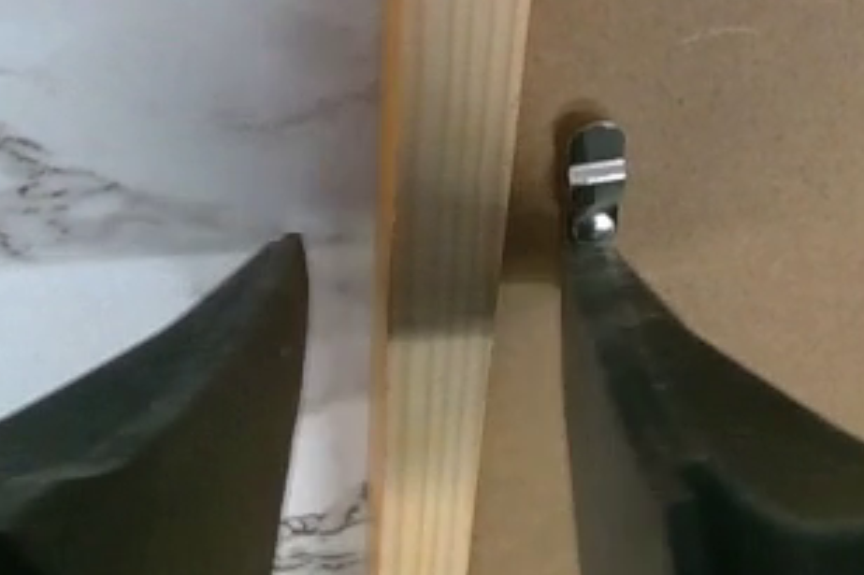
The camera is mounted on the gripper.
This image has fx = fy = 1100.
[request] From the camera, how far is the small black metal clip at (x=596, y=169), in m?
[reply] The depth is 0.148 m.
